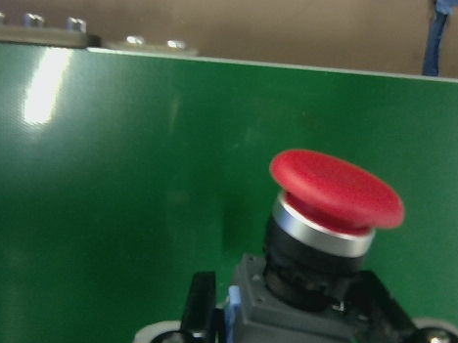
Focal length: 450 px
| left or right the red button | Right. |
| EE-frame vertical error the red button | 1.6 inches up. |
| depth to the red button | 5.5 inches. |
